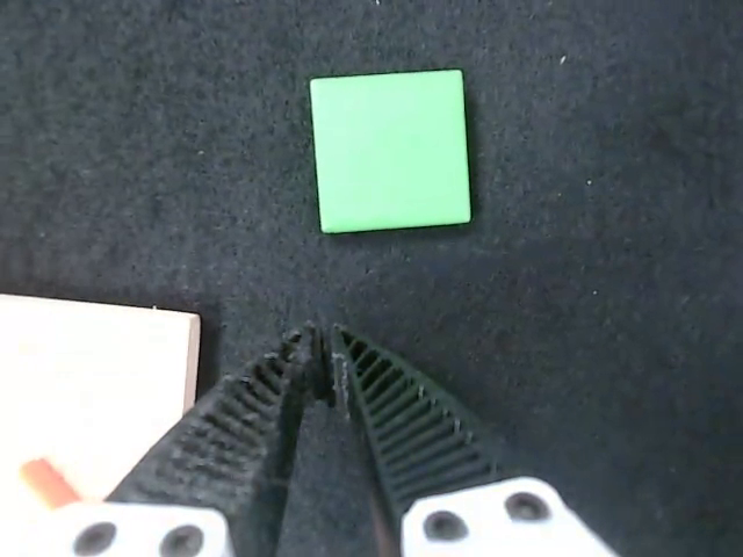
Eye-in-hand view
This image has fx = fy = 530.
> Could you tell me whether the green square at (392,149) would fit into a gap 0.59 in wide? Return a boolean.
False
